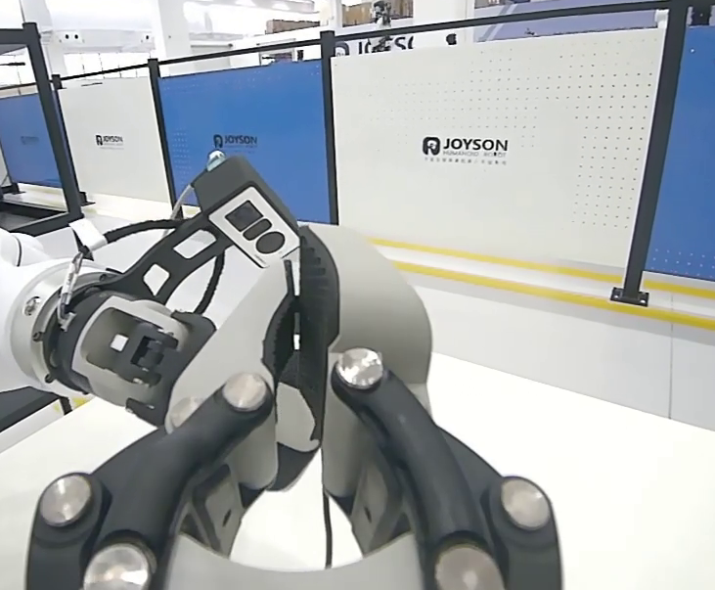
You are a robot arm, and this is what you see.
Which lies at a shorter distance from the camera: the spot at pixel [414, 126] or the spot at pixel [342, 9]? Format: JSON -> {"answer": "spot at pixel [414, 126]"}
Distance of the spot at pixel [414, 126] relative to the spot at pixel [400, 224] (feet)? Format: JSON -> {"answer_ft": 1.5}
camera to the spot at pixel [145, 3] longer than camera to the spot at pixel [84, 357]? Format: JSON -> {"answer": true}
